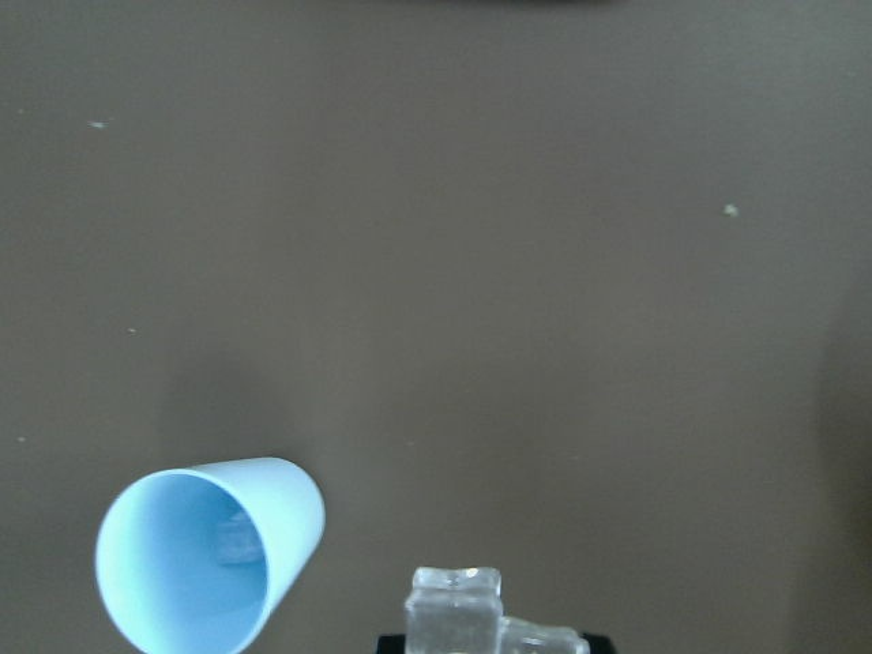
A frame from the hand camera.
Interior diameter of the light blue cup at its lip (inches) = 3
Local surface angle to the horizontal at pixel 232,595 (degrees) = 83
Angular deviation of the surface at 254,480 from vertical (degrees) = 8
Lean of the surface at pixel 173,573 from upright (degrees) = 6
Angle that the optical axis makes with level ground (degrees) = 79
